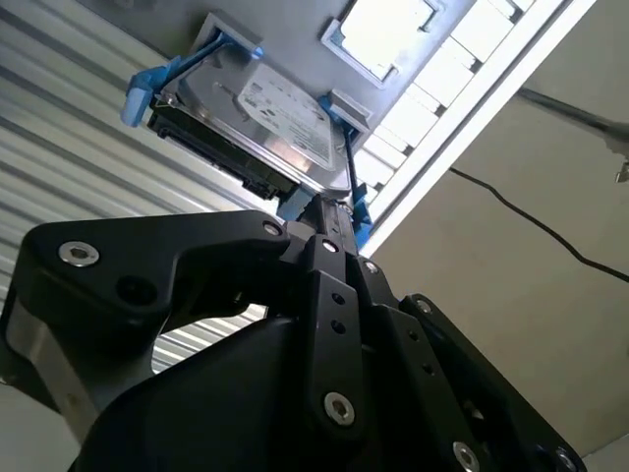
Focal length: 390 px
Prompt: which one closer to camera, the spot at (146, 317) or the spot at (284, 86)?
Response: The spot at (146, 317).

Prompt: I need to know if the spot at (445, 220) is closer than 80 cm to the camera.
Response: No.

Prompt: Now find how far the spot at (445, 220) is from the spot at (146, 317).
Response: About 133.9 cm.

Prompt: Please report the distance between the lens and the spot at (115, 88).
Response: About 29.5 cm.

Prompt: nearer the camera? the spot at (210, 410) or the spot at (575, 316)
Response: The spot at (210, 410).

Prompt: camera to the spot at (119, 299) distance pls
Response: About 6.5 cm.

